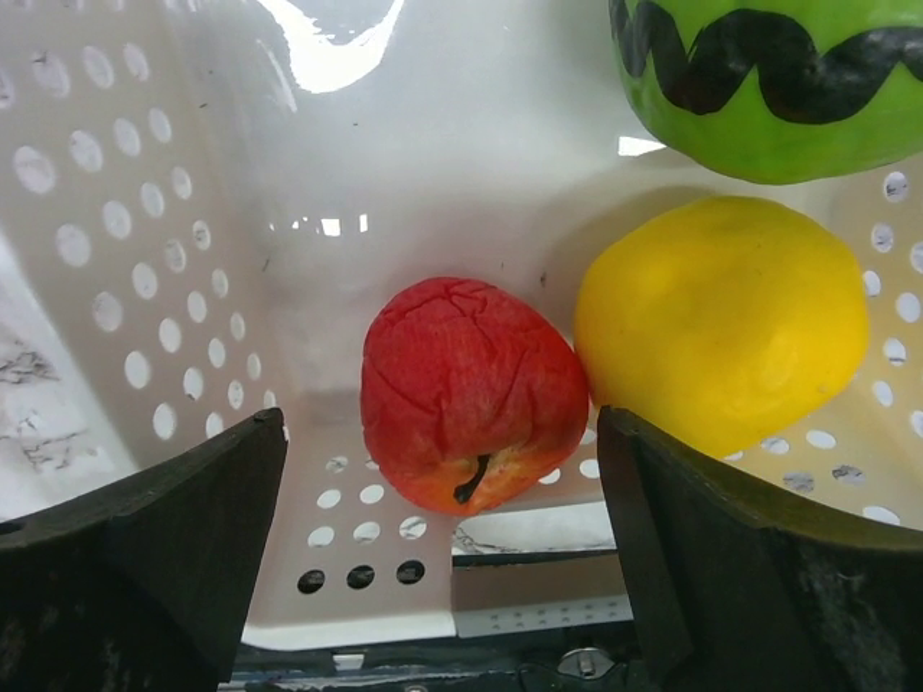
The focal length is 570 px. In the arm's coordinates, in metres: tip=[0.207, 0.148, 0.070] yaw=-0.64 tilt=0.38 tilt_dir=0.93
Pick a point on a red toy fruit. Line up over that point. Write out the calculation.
Red toy fruit: at (476, 397)
Going straight down, the gripper lands at: (443, 424)
Error right in the image ≈ 0.009 m
Error up in the image ≈ 0.012 m
Image right, in the arm's axes = (cos(yaw), sin(yaw)) = (cos(-0.64), sin(-0.64)) = (0.802, -0.597)
Image up, in the arm's axes = (-sin(yaw), cos(yaw)) = (0.597, 0.802)
Move = error right × image right + error up × image up = 0.009 × (0.802, -0.597) + 0.012 × (0.597, 0.802) = (0.014, 0.004) m
Goal = tip + move = (0.207, 0.148) + (0.014, 0.004) = (0.221, 0.152) m
Distance to move = √(0.014² + 0.004²) = 0.015 m
Lined up to begin with (within 0.02 m)? 0.015 < 0.02, so yes
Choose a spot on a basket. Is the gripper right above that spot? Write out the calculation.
Basket: at (232, 173)
Going straight down, the gripper lands at: (443, 424)
Error right in the image ≈ -0.063 m
Error up in the image ≈ 0.056 m
Image right, in the arm's axes = (cos(yaw), sin(yaw)) = (cos(-0.64), sin(-0.64)) = (0.802, -0.597)
Image up, in the arm's axes = (-sin(yaw), cos(yaw)) = (0.597, 0.802)
Move = error right × image right + error up × image up = -0.063 × (0.802, -0.597) + 0.056 × (0.597, 0.802) = (-0.017, 0.083) m
Goal = tip + move = (0.207, 0.148) + (-0.017, 0.083) = (0.190, 0.231) m
Distance to move = √((-0.017)² + 0.083²) = 0.085 m
Lined up (within 0.02 m)? 0.085 ≥ 0.02, so no
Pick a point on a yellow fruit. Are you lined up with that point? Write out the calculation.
Yellow fruit: at (723, 317)
Going straight down, the gripper lands at: (443, 424)
Error right in the image ≈ 0.068 m
Error up in the image ≈ 0.029 m
Image right, in the arm's axes = (cos(yaw), sin(yaw)) = (cos(-0.64), sin(-0.64)) = (0.802, -0.597)
Image up, in the arm's axes = (-sin(yaw), cos(yaw)) = (0.597, 0.802)
Move = error right × image right + error up × image up = 0.068 × (0.802, -0.597) + 0.029 × (0.597, 0.802) = (0.072, -0.017) m
Goal = tip + move = (0.207, 0.148) + (0.072, -0.017) = (0.279, 0.131) m
Distance to move = √(0.072² + (-0.017)²) = 0.074 m
Lined up (within 0.02 m)? 0.074 ≥ 0.02, so no
